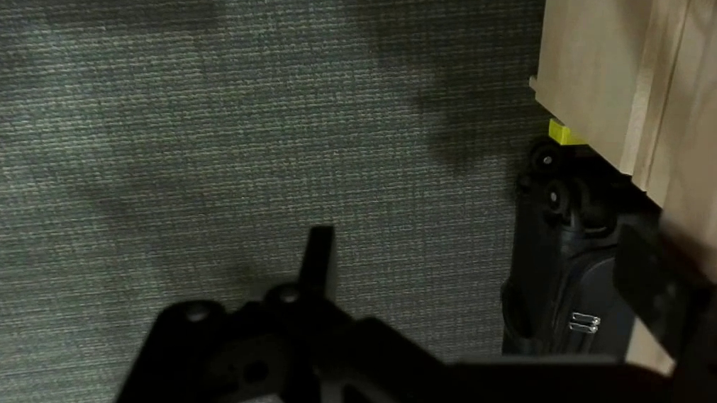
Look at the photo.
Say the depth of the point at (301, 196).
89.6 cm

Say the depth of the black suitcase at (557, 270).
74.9 cm

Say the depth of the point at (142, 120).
82.2 cm

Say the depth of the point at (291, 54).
78.4 cm

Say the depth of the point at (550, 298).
78.1 cm

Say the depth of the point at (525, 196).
87.2 cm

